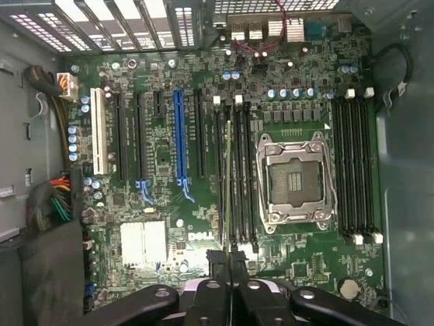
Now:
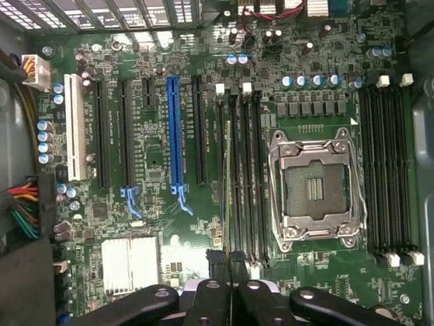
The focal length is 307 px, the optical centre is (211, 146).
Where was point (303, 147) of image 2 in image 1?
[284, 147]
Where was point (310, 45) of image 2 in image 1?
[290, 64]
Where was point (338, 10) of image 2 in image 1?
[314, 35]
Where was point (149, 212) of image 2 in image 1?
[159, 201]
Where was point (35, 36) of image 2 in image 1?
[65, 56]
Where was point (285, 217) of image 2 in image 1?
[270, 205]
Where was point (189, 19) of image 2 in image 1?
[192, 43]
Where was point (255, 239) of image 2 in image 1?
[246, 223]
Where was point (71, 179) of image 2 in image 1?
[95, 173]
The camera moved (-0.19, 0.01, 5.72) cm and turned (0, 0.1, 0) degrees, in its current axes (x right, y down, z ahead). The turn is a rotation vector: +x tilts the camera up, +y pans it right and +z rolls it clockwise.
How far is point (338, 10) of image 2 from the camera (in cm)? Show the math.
Same point in image 1: (314, 35)
Lens distortion: small
Corrected for the turn = (314, 35) rotated by (0, -0.1, 0) degrees = (313, 35)
Parallax in x = 313 - 338 = -25 px
Pixels from centre = 313 - 211 = 102 px
Depth = (focal length × move right - pixels from centre × move ahead) / parallax = (307 × (-0.19) - 102 × 5.72) / (-25) = (-58.33 - 583.44) / (-25) = -641.77 / (-25) = 25.7 cm
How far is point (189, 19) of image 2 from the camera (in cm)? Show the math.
Same point in image 1: (192, 43)
Lens distortion: small
Corrected for the turn = (192, 43) rotated by (0, -0.1, 0) degrees = (191, 43)
Parallax in y = 43 - 19 = 24 px
Pixels from centre = 43 - 146 = -103 px
Depth = (focal length × move down - pixels from centre × move ahead) / parallax = (307 × 0.01 - (-103) × 5.72) / 24 = (3.07 - (-589.16)) / 24 = 592.23 / 24 = 24.7 cm
